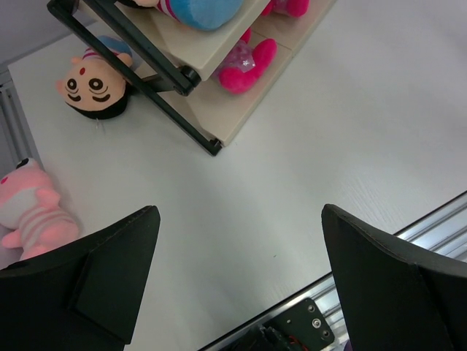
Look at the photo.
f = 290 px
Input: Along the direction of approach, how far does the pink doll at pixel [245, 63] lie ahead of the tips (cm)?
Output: 36.9 centimeters forward.
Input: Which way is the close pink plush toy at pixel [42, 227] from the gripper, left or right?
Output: That's left.
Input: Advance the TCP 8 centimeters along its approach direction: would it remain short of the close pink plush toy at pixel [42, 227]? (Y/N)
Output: Y.
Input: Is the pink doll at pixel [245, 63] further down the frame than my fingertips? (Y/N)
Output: N.
